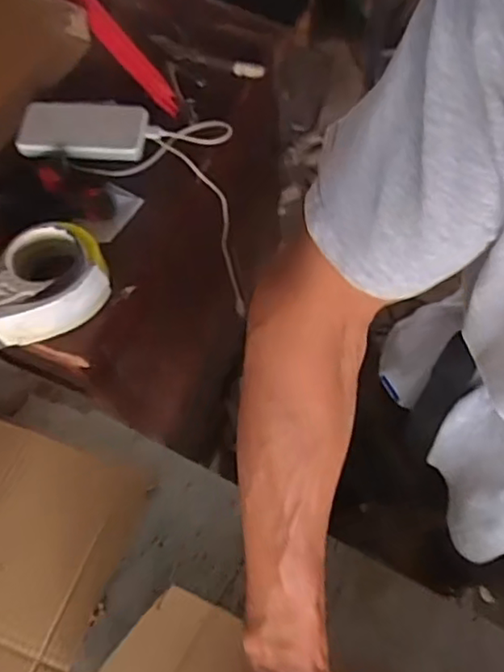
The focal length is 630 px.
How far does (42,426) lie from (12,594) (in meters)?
0.174

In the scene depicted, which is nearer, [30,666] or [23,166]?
[30,666]

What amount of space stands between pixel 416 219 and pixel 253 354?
138 mm

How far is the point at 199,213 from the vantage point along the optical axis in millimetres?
864

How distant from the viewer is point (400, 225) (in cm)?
30.9

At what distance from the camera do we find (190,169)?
851 mm

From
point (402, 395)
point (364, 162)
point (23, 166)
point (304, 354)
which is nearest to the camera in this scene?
point (364, 162)

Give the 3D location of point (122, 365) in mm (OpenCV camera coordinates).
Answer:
(-176, 39, 863)

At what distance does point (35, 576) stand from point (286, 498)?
37.9 centimetres

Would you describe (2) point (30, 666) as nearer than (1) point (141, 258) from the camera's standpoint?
Yes

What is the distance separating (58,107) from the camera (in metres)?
0.855

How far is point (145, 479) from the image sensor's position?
0.714 m

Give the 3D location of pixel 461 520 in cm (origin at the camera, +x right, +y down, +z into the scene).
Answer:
(18.6, 16.3, 56.5)

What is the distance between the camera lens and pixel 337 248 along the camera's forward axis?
1.116 feet

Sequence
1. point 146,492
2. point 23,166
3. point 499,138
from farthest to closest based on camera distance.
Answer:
point 23,166
point 146,492
point 499,138

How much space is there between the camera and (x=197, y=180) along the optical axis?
852mm

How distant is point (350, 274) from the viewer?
1.125ft

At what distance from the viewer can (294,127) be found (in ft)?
5.975

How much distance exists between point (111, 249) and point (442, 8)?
0.561m

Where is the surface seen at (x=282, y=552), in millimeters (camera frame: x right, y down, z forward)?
(20, 142, 422)

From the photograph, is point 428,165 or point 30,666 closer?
point 428,165

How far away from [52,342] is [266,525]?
408 mm

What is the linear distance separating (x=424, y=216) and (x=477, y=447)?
291 millimetres
